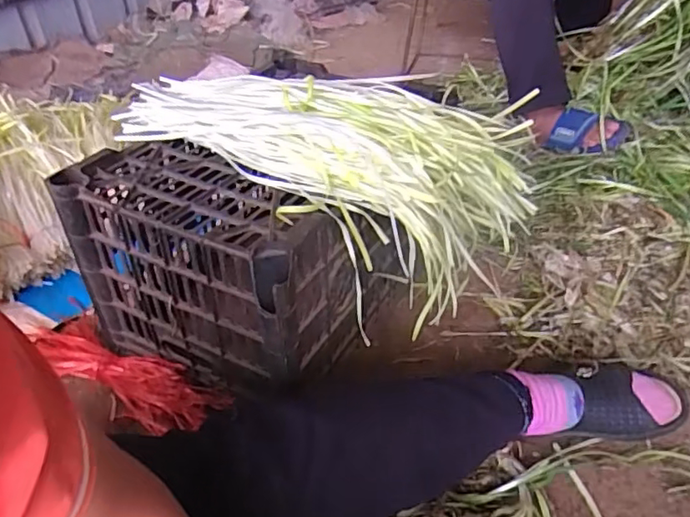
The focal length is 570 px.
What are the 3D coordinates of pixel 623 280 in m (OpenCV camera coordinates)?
(0.420, 0.033, 0.858)

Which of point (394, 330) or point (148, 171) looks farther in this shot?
point (394, 330)

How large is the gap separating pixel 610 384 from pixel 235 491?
0.43m

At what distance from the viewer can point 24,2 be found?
1569 millimetres

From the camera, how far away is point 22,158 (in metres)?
1.06

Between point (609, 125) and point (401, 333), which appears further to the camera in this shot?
point (609, 125)

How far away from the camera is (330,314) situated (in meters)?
0.71

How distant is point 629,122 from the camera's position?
1.10 m

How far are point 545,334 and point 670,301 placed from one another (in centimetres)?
19.2

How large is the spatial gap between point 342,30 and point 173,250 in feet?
4.80

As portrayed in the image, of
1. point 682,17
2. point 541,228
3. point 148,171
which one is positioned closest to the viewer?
point 148,171

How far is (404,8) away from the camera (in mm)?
2009

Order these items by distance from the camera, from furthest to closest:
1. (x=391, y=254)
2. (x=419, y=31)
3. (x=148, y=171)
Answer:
(x=419, y=31)
(x=391, y=254)
(x=148, y=171)

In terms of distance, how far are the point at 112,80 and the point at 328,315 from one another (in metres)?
1.18

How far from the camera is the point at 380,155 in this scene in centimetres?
65.1

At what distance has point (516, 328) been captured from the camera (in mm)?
858

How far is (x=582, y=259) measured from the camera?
0.90 meters

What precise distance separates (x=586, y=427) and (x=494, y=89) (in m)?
0.90

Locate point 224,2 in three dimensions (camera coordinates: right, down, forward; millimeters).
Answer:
(-391, -829, 1842)

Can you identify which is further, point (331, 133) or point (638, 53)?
point (638, 53)

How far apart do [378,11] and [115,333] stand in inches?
63.17

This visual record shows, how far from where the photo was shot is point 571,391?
641 mm

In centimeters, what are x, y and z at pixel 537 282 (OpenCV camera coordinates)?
(31.5, 3.9, 93.2)
